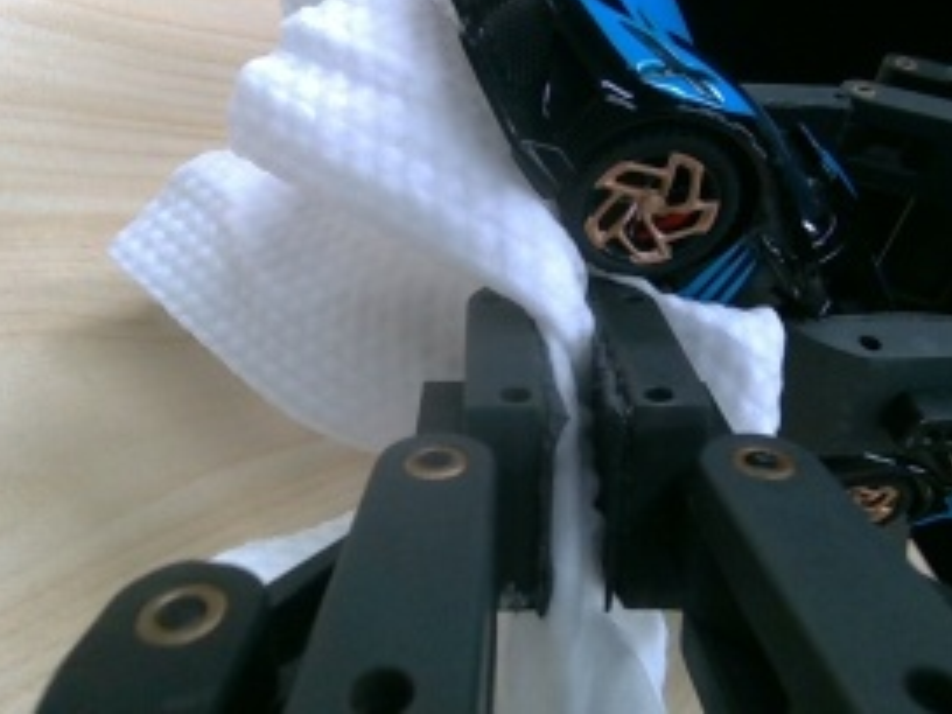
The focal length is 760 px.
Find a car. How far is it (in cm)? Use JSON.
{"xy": [701, 197], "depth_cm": 10.0}
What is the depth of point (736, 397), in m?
0.098
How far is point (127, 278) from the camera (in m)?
0.157
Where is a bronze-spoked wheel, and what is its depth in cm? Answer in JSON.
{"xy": [649, 204], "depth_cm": 10.2}
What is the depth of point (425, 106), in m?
0.097
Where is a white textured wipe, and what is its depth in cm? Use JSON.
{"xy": [306, 281], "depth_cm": 10.6}
